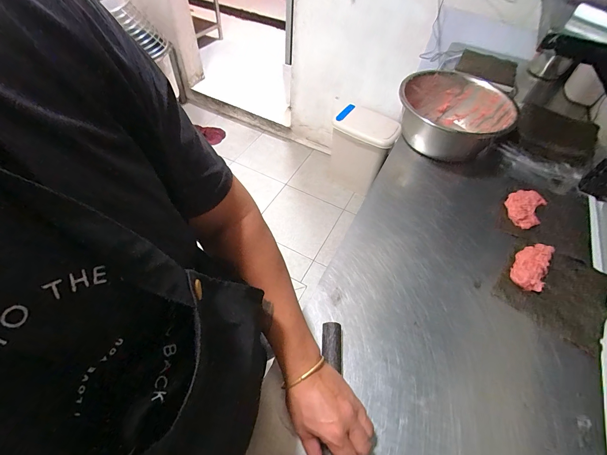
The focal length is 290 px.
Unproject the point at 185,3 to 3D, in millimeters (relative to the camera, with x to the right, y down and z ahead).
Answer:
(-752, -1423, 1861)

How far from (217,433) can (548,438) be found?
0.484 metres

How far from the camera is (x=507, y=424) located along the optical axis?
43.9cm

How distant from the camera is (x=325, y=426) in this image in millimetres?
353

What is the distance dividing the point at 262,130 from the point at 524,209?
1.742 m

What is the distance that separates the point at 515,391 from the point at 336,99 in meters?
1.606

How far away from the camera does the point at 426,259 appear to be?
60.0 centimetres

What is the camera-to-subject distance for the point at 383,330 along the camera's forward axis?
0.510 meters

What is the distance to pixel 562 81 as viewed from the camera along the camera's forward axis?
3.431 ft

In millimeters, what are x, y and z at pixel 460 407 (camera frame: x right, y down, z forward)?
(242, 277, 450)

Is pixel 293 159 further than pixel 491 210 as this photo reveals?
Yes

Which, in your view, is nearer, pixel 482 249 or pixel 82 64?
pixel 82 64

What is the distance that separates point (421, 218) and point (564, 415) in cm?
40.2

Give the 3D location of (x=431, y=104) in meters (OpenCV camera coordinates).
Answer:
(0.382, -0.368, 0.871)

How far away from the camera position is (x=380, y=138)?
4.711 ft

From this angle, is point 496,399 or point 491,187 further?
point 491,187

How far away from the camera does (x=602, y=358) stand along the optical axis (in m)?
0.496

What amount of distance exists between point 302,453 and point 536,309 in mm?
476

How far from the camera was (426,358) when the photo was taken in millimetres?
490

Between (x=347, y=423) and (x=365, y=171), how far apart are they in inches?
60.33

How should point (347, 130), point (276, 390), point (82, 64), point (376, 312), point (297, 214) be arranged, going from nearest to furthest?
point (82, 64), point (276, 390), point (376, 312), point (347, 130), point (297, 214)

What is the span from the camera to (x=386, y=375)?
468 millimetres

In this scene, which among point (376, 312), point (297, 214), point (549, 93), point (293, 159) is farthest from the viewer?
point (293, 159)
